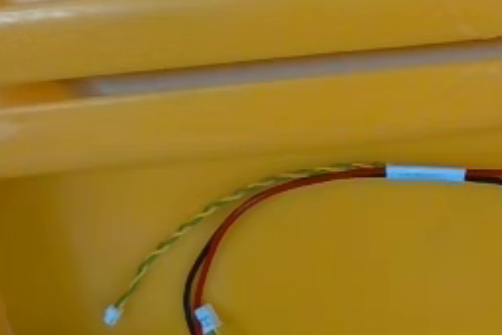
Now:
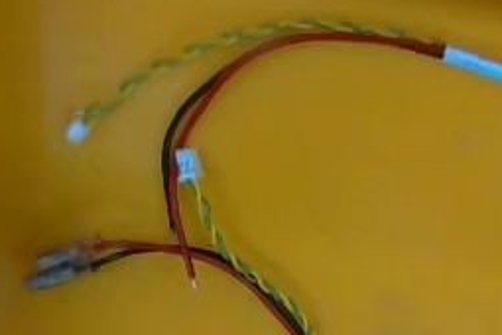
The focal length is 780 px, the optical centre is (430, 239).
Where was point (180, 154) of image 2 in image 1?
[198, 312]
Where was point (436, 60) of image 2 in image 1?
[382, 179]
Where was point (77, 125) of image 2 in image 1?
[111, 310]
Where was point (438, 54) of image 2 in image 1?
[381, 174]
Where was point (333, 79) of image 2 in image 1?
[304, 217]
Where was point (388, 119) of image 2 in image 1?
[359, 236]
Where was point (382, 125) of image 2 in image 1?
[355, 242]
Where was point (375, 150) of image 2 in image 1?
[356, 264]
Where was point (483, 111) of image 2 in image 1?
[435, 208]
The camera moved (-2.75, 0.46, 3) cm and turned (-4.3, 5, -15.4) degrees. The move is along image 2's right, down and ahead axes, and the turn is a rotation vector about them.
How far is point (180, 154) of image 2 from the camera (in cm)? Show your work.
In image 1: (198, 312)
Lens distortion: small
Without the rotation = (198, 312) rotated by (4.3, -5, 15.4) degrees = (119, 180)
Disparity in x = 119 - 180 = -61 px
Pixels from centre = 119 - 430 = -311 px
Depth = (focal length * move right - pixels from centre * move ahead) / disparity = (780 * (-2.75) - (-311) * 3) / (-61) = (-2145 - (-933)) / (-61) = -1212 / (-61) = 19.9 cm
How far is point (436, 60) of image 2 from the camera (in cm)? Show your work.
In image 1: (382, 179)
Lens distortion: small
Without the rotation = (382, 179) rotated by (4.3, -5, 15.4) degrees = (339, 100)
Disparity in x = 339 - 436 = -97 px
Pixels from centre = 339 - 430 = -91 px
Depth = (focal length * move right - pixels from centre * move ahead) / disparity = (780 * (-2.75) - (-91) * 3) / (-97) = (-2145 - (-273)) / (-97) = -1872 / (-97) = 19.3 cm
